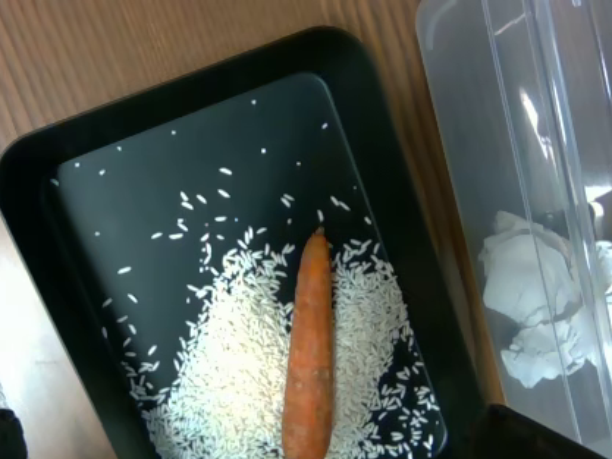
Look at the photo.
which direction should the robot hand go, and how much, to face the shallow black rectangular tray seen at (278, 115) straight on
Use a full sentence. To center the shallow black rectangular tray on the tool axis, the gripper moves 19 millimetres right and 31 millimetres up.
What is the distance that the fingertips are from the carrot? Use a full sentence. The gap from the gripper tips to the carrot is around 167 millimetres.
how far in front of the tool tip is the shallow black rectangular tray, along the approach
Use a full sentence. Depth-wise, along the approach, the shallow black rectangular tray lies in front of the fingers by 201 millimetres.
